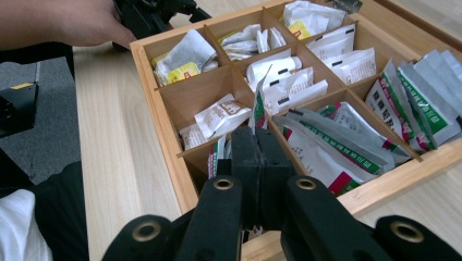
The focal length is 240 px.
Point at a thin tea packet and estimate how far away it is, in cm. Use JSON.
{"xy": [225, 115], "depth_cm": 19.9}
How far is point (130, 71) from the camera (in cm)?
33.0
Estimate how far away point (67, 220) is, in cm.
27.1
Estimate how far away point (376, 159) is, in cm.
15.0
